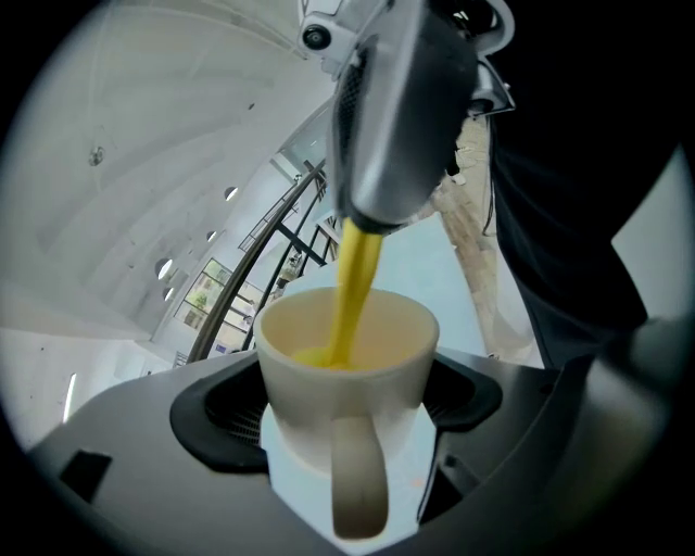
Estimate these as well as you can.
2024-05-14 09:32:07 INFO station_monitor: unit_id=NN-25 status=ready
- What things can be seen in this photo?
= In view are a white mug, a stream of yellow liquid, a grey and black device above it, a pale flat surface, a dark railing, windows, ceiling lights and someone in dark clothing.
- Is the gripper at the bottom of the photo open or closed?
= The gripper is open, with its two dark-padded jaws apart on either side of the view.
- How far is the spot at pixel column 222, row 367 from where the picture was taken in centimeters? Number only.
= 8.1
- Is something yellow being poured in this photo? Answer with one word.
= Yes
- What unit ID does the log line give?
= The unit ID in the log line is NN-25.
